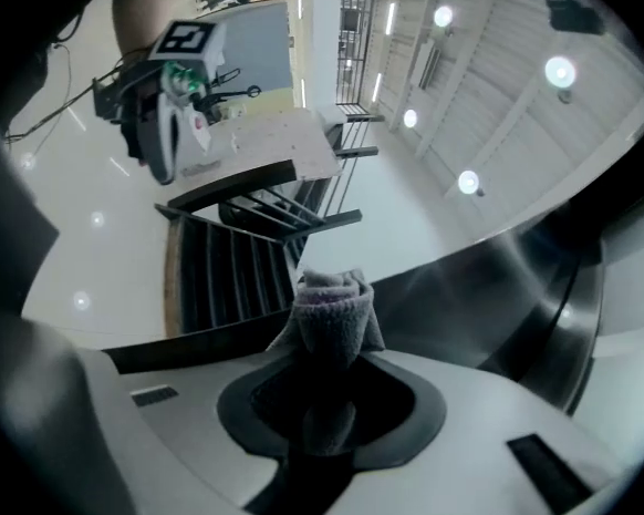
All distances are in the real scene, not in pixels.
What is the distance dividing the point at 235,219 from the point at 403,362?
2889 mm

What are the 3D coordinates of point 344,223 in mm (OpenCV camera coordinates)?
(351, -538, 2557)

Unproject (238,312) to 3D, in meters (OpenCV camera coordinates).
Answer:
(-0.814, 0.532, 1.498)

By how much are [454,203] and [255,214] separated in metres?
4.912

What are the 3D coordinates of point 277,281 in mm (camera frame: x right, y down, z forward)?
(-598, 322, 2181)

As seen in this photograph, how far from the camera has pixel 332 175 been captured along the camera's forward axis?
1710 millimetres

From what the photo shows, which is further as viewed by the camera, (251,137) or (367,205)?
(367,205)

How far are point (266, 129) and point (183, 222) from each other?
5.835 feet

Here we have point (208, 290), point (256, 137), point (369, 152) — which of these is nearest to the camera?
point (208, 290)

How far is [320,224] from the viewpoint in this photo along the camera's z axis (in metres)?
2.534

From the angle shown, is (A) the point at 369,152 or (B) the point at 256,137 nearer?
(B) the point at 256,137

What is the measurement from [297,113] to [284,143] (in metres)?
0.996

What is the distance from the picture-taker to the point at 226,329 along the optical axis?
5.85 inches

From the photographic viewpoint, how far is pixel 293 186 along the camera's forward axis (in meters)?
3.064

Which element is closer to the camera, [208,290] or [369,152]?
[208,290]

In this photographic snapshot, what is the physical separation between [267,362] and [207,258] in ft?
5.780

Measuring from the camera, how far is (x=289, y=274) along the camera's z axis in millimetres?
2389

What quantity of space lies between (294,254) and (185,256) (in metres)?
2.151

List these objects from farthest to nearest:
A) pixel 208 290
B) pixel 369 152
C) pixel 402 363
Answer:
pixel 369 152 → pixel 208 290 → pixel 402 363

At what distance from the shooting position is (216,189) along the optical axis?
4.433 ft

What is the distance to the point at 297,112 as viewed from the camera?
2.301 m

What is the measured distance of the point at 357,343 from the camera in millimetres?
83

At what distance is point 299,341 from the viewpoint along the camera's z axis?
0.310 feet
